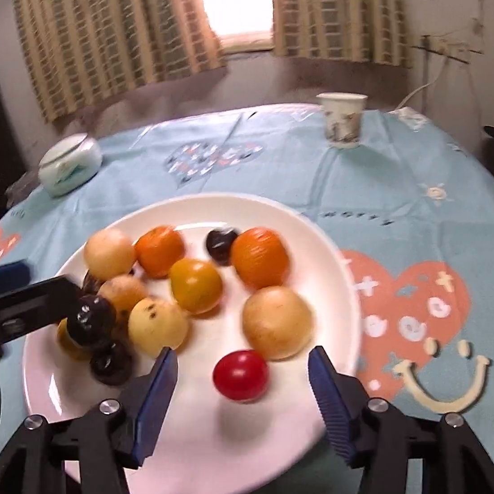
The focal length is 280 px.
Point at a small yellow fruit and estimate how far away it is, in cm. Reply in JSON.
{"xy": [159, 324], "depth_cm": 16.2}
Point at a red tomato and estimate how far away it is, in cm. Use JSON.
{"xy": [239, 373], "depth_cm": 14.2}
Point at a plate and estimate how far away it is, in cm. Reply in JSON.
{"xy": [219, 449], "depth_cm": 13.8}
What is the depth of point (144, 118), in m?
0.980
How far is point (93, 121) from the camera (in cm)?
98.7
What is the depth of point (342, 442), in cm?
7.2
